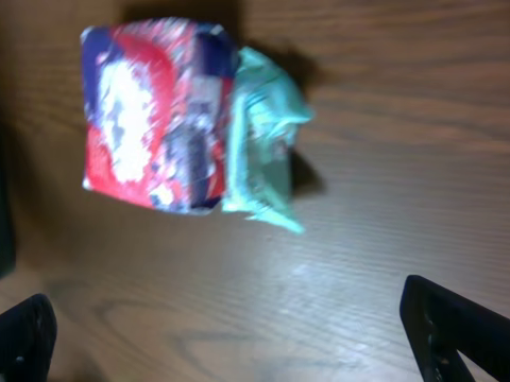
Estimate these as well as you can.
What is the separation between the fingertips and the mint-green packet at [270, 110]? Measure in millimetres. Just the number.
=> 154
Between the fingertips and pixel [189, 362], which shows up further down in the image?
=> pixel [189, 362]
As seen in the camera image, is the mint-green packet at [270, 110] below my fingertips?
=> no
